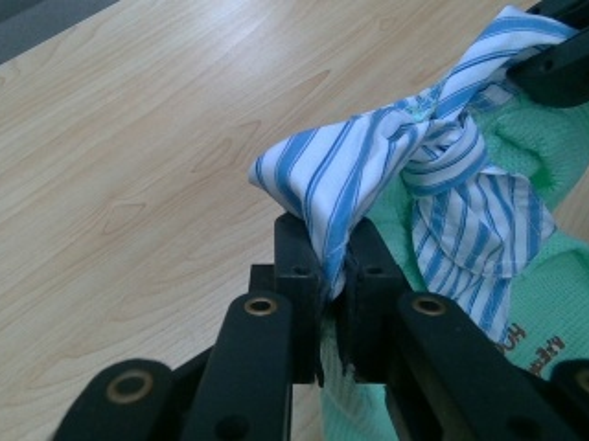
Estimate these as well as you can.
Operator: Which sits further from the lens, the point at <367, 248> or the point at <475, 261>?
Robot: point at <475, 261>
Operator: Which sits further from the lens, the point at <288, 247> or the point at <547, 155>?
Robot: point at <547, 155>
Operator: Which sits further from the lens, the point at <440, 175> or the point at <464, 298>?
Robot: point at <464, 298>
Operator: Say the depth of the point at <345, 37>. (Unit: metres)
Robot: 0.321
